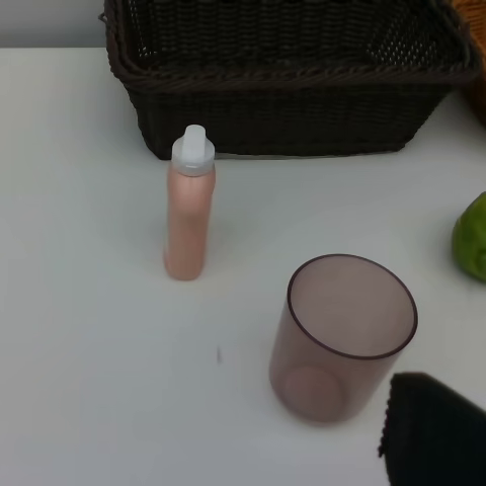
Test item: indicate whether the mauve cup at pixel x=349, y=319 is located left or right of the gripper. right
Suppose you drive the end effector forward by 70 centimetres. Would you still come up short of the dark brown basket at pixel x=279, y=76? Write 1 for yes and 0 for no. 0
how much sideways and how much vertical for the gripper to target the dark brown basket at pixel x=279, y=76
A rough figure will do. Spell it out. eight centimetres right, then one centimetre up
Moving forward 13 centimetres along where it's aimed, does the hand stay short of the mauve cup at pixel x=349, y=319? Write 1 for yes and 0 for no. 1
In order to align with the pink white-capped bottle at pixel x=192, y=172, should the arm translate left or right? right
